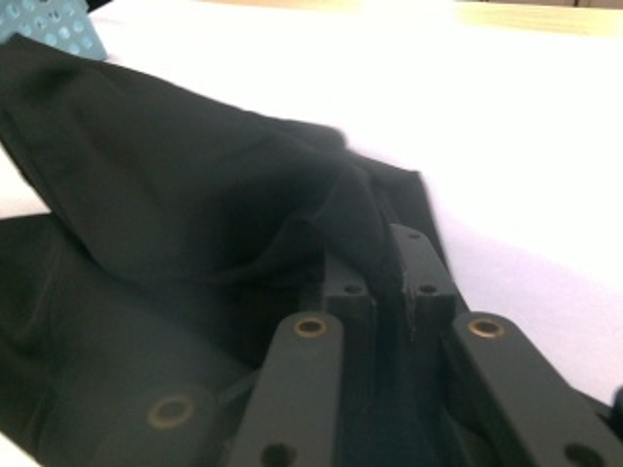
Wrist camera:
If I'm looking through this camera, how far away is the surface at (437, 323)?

Roughly 3.0 inches.

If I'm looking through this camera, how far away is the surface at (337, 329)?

Roughly 2.7 inches.

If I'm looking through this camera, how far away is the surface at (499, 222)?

Roughly 7.9 inches.

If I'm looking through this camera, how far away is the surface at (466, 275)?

Roughly 7.3 inches.

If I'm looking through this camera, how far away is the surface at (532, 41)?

Roughly 12.1 inches.

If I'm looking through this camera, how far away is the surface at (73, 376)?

Roughly 6.8 inches.

